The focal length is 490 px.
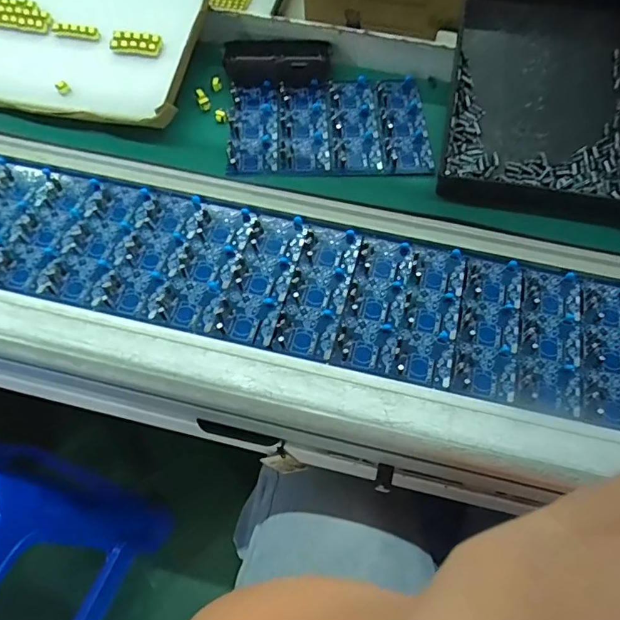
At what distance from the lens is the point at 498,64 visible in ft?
1.60

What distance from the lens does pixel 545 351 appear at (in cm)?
39.0

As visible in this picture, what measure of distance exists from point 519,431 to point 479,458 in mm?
37

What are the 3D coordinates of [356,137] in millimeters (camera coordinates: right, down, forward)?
(46, -169, 491)

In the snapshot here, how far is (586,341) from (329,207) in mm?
249

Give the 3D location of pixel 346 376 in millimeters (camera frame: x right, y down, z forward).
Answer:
(27, 51, 369)

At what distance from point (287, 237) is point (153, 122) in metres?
0.17

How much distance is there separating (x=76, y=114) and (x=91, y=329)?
0.746 ft

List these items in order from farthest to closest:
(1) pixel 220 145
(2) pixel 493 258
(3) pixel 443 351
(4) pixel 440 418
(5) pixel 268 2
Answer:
(5) pixel 268 2 > (1) pixel 220 145 > (2) pixel 493 258 > (3) pixel 443 351 > (4) pixel 440 418

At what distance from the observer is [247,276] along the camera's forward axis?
1.393 ft

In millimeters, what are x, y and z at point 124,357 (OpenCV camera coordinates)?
(-138, 36, 376)

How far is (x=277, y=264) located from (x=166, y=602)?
80.4 cm

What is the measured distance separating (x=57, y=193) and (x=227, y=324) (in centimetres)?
21.7

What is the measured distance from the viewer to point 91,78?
1.644 ft

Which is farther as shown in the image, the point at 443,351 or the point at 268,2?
the point at 268,2

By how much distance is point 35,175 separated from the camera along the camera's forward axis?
1.593 feet

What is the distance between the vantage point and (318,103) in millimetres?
514

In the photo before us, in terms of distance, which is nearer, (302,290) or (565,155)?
(302,290)

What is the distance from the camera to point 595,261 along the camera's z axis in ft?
1.39

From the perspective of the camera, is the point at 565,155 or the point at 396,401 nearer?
the point at 396,401

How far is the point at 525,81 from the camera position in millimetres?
481

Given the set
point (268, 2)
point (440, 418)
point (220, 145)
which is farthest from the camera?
point (268, 2)

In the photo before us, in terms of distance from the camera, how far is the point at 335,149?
473mm
